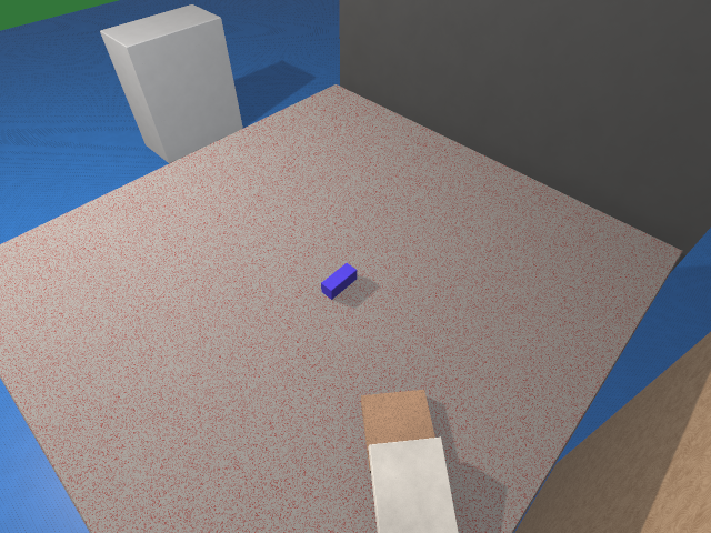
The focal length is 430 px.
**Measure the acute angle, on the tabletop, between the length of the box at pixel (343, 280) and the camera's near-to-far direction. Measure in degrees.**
41 degrees

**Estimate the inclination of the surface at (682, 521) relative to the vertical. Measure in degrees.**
0 degrees

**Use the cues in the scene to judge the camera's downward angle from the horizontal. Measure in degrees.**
49 degrees

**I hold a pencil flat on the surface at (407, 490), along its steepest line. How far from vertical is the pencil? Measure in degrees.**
77 degrees

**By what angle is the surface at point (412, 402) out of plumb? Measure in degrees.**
90 degrees

